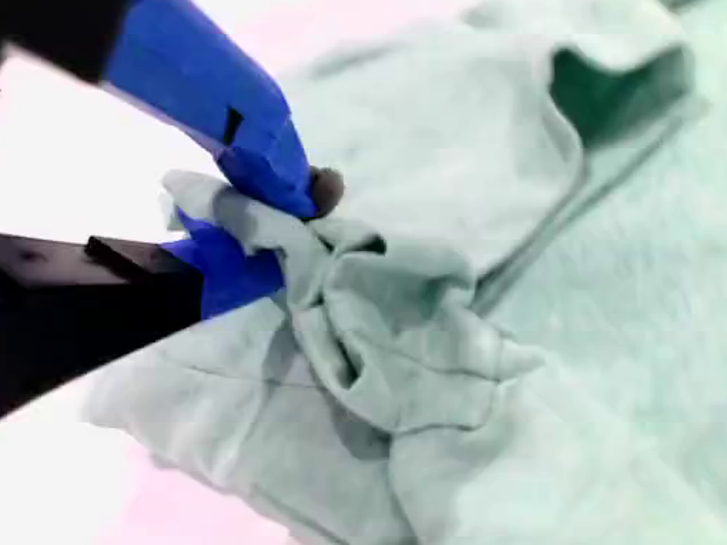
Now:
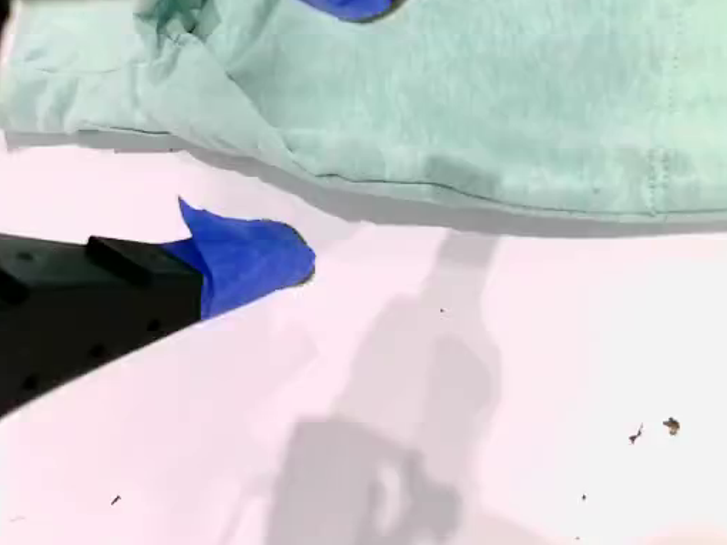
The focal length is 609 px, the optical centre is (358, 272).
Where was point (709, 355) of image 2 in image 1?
out of view
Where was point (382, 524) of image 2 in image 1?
out of view
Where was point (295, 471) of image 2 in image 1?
out of view
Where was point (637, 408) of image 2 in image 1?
out of view
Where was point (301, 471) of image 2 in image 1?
out of view
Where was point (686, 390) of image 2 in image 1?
out of view
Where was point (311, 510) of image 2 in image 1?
out of view
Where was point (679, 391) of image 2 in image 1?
out of view
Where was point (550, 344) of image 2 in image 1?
out of view
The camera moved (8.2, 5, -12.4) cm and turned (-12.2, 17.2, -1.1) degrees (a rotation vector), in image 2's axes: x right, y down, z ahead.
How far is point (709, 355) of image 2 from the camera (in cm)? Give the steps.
Match in image 1: out of view, so can't triangulate
Estimated depth ≈ 12.7 cm
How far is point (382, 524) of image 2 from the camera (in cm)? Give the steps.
Match in image 1: out of view, so can't triangulate
Estimated depth ≈ 15.4 cm
